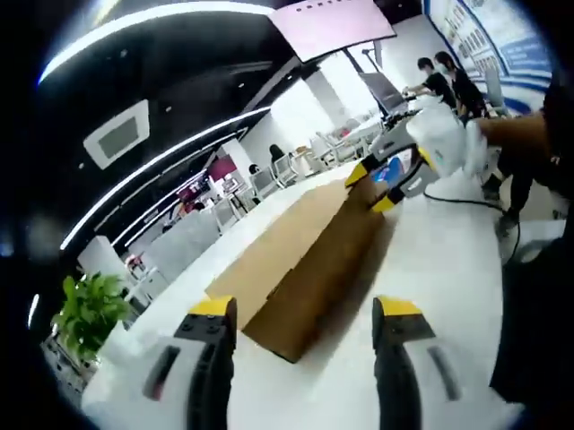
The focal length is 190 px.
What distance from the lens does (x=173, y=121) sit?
103.13 inches

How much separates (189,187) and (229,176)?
2.892ft

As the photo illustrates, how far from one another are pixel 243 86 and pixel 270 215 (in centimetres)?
396.3

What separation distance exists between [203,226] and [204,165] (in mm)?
5686

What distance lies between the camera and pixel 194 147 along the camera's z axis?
4564mm

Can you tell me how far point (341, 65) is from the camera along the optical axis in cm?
345.2

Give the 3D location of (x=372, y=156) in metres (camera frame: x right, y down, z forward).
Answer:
(0.100, -0.084, 0.238)

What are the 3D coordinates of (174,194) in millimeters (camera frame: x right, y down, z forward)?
(-3978, -706, 4987)

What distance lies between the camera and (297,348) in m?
0.181

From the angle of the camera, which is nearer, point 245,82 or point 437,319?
point 437,319

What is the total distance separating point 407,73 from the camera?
265.8 cm

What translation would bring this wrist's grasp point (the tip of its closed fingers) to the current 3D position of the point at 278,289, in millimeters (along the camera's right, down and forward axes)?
(-18, 19, 46)

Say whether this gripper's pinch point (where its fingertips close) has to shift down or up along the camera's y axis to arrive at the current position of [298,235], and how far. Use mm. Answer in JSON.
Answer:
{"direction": "up", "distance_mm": 27}

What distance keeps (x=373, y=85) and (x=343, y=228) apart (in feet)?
2.654

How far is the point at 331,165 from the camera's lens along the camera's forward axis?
4.137m

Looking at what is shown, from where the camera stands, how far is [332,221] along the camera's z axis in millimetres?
229

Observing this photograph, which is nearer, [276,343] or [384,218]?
[276,343]

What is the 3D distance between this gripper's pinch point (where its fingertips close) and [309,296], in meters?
0.084

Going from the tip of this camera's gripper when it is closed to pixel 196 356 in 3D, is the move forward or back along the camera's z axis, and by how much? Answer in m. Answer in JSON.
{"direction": "back", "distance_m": 0.074}

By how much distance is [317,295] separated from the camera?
0.679 feet

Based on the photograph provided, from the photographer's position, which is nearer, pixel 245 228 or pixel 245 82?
pixel 245 228

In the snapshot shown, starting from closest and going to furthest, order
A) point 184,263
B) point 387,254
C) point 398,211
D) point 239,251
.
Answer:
point 387,254 < point 398,211 < point 239,251 < point 184,263

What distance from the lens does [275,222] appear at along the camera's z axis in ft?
1.130

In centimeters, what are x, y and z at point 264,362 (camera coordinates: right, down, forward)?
(-4.8, 19.2, 19.2)

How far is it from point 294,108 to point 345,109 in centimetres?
153.8

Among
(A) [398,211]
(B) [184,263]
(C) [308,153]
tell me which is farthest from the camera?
(C) [308,153]

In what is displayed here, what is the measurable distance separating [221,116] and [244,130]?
1.727m
